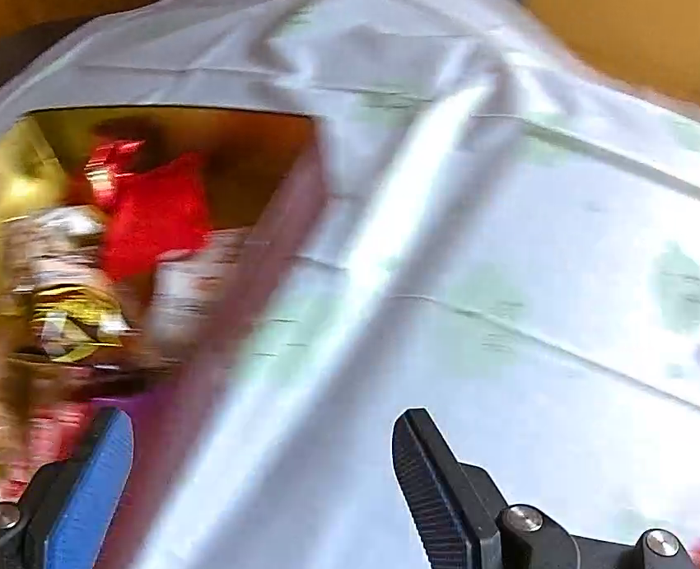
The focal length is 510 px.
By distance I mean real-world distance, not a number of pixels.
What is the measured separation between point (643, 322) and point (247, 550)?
0.742 feet

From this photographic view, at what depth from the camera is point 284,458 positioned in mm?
212

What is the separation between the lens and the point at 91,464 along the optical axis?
83 millimetres

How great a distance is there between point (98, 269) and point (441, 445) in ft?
0.74

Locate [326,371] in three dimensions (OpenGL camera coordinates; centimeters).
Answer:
(-1.1, -4.2, -24.0)

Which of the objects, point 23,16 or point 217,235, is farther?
point 23,16

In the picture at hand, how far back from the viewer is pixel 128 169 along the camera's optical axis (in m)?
0.33

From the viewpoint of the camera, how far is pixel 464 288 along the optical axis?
0.26m

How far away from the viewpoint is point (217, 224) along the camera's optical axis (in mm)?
301

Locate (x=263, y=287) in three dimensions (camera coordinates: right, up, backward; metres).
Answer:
(-0.040, -0.002, -0.233)

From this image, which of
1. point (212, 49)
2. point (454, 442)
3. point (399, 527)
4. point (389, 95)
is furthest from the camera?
point (212, 49)

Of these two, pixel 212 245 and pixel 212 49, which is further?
pixel 212 49

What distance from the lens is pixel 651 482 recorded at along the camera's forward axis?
19.1 cm

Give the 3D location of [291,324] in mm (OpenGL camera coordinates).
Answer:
(-29, -20, -253)

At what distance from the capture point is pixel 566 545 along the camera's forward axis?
0.07 metres

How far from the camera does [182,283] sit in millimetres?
240

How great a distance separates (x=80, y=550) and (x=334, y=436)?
153mm

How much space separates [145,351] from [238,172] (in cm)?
15.4

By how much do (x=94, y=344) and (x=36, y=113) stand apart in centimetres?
26.1

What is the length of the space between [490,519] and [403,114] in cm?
31.9

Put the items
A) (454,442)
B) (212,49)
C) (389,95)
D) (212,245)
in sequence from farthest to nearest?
(212,49) > (389,95) > (212,245) > (454,442)

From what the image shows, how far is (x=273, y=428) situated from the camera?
0.732ft

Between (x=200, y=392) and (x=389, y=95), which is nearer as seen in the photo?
(x=200, y=392)
